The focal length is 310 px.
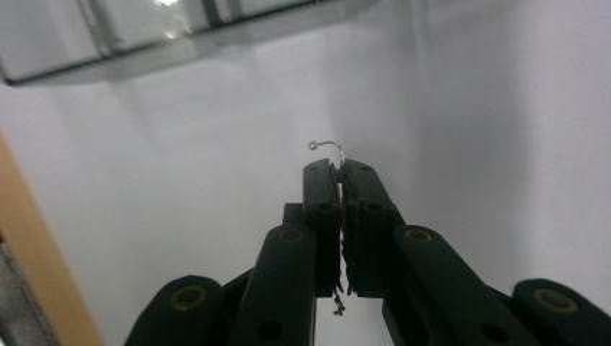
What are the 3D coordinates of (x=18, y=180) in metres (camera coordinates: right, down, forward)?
(-0.156, 0.004, 0.169)

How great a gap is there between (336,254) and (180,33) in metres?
0.11

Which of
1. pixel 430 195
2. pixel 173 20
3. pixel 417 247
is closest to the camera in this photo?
pixel 417 247

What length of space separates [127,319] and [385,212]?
0.553 ft

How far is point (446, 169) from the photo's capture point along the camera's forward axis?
0.15m

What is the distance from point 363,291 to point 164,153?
11.0 centimetres

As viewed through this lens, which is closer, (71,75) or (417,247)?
(417,247)

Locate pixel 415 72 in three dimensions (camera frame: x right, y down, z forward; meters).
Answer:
(0.049, -0.044, 0.136)

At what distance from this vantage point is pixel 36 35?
13.0 centimetres

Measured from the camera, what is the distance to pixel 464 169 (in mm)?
149

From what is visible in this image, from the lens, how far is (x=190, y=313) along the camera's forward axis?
2.13 inches

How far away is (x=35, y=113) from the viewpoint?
0.14 meters

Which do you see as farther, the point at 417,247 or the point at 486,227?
the point at 486,227

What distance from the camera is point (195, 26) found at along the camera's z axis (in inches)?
5.09

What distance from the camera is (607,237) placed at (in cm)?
16.0

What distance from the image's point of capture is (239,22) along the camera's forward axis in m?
0.13

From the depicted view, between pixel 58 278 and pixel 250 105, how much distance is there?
0.534 feet

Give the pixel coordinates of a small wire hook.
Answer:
(311,146)
